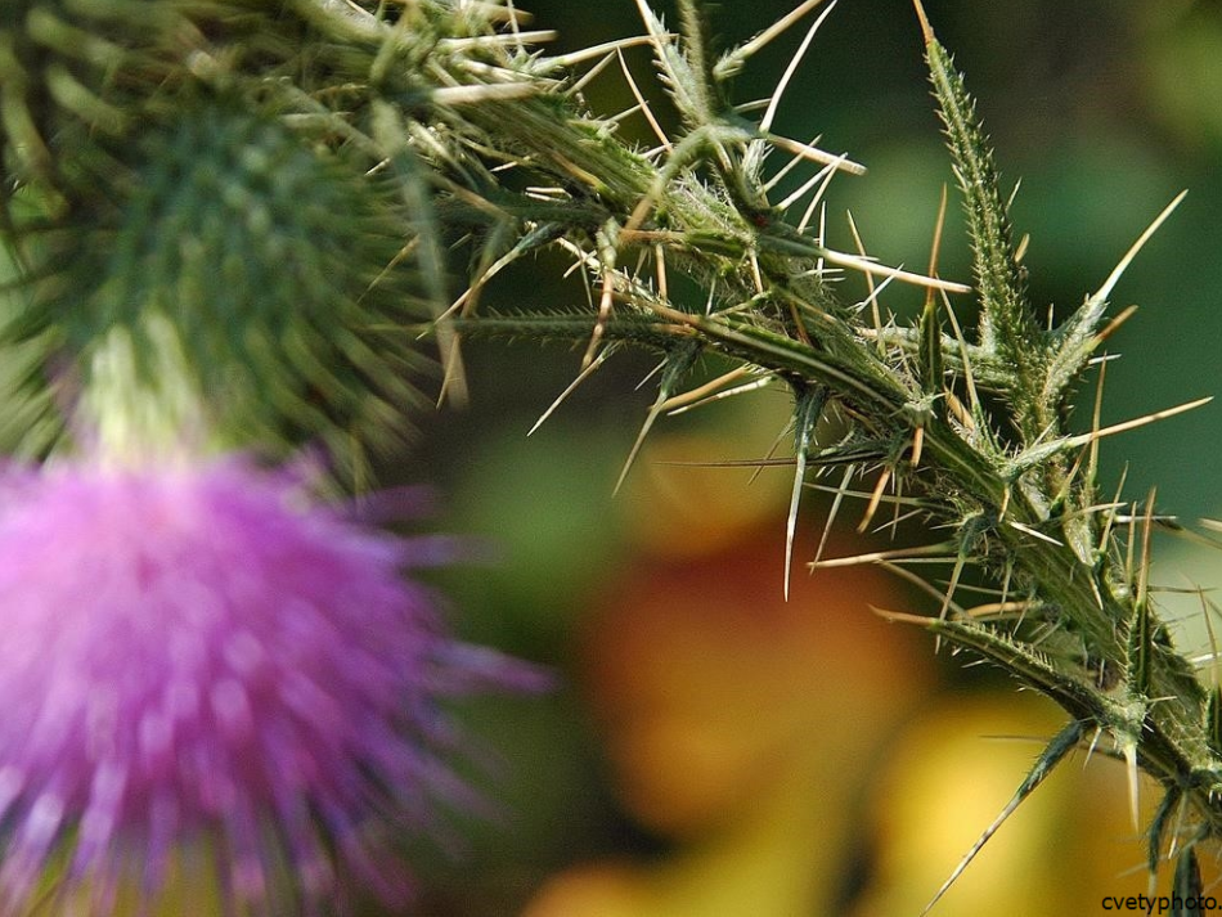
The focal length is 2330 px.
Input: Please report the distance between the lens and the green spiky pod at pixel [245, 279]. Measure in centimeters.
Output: Approximately 13.8 centimeters.
